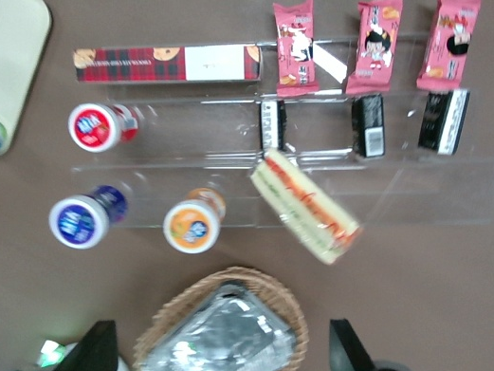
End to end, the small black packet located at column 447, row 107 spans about 69 millimetres.
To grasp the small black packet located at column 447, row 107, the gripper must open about 48 millimetres.
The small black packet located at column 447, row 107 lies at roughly 420 millimetres from the camera.
